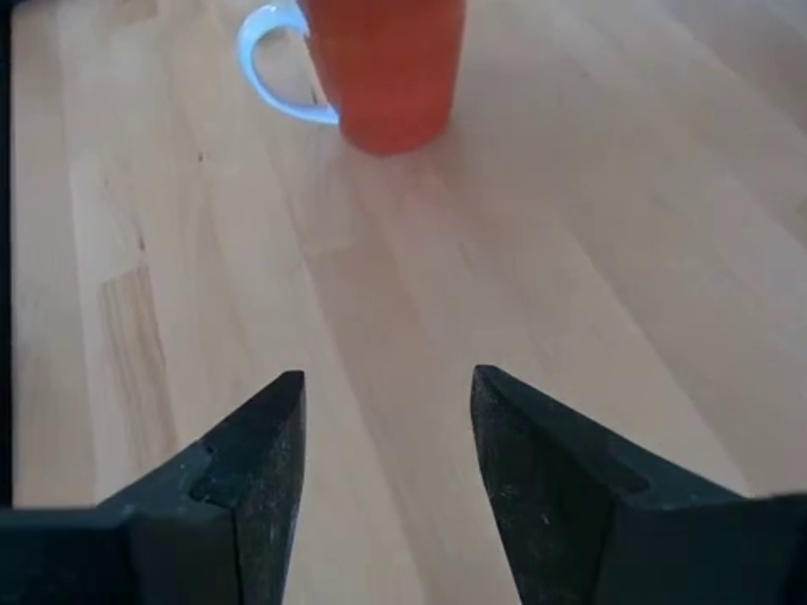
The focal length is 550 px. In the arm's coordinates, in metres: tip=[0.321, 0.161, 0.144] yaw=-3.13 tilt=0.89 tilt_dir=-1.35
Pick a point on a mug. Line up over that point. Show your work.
Mug: pixel (384, 42)
Going straight down, the gripper lands at: (449, 513)
Error right in the picture: about -0.006 m
Error up in the picture: about 0.213 m
Picture right, in the arm's axes = (cos(yaw), sin(yaw)) = (cos(-3.13), sin(-3.13)) = (-1.000, -0.012)
Picture up, in the arm's axes = (-sin(yaw), cos(yaw)) = (0.012, -1.000)
Move = error right * picture right + error up * picture up = -0.006 * (-1.000, -0.012) + 0.213 * (0.012, -1.000) = (0.009, -0.213) m
Target = tip + move = (0.321, 0.161) + (0.009, -0.213) = (0.330, -0.052) m
Length of the move = sqrt(0.009^2 + (-0.213)^2) = 0.213 m
Lined up to begin with (within 0.02 m)? 0.213 >= 0.02, so no
